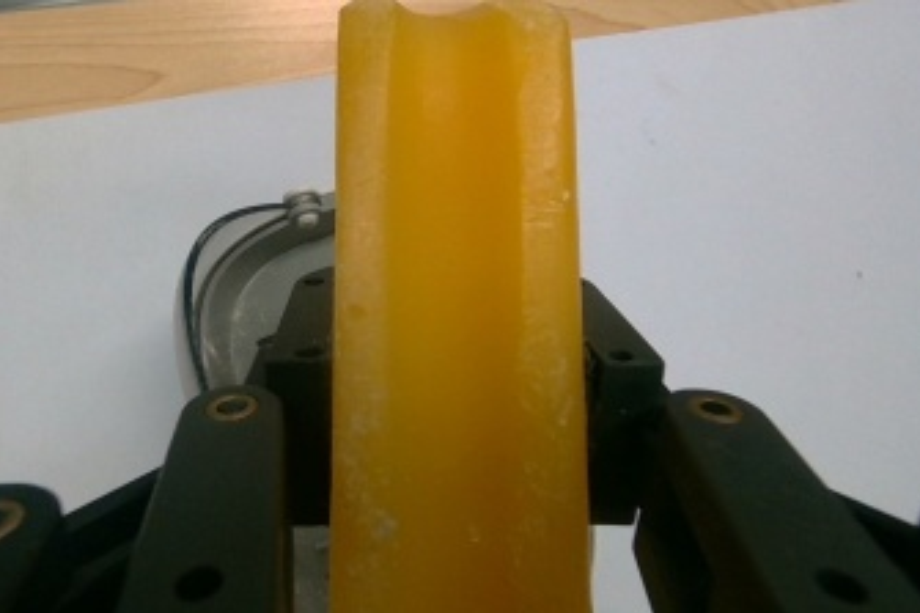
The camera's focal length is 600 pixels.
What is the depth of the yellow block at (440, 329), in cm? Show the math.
Physical span ≈ 3.1 cm
Edges: (336, 329), (580, 329)
Span in pixels = 580 - 336 = 244 px
Distance from the camera = focal length * physical span / span in pixels = 600 * 3.1 / 244 = 7.6 cm
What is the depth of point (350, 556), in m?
0.07
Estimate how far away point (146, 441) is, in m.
0.18
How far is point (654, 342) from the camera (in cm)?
21.7
